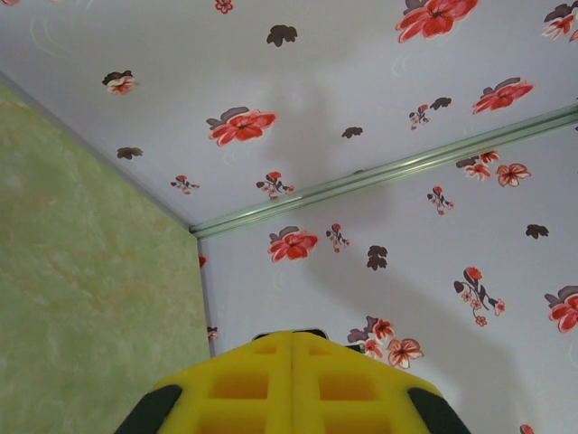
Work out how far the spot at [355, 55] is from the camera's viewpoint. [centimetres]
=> 54.0 centimetres
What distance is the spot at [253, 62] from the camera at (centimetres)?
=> 50.8 centimetres
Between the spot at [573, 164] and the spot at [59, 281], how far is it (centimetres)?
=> 97.5 centimetres
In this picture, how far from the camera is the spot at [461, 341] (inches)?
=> 26.9 inches
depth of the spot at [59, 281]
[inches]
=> 15.7 inches
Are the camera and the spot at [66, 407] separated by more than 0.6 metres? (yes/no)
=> no
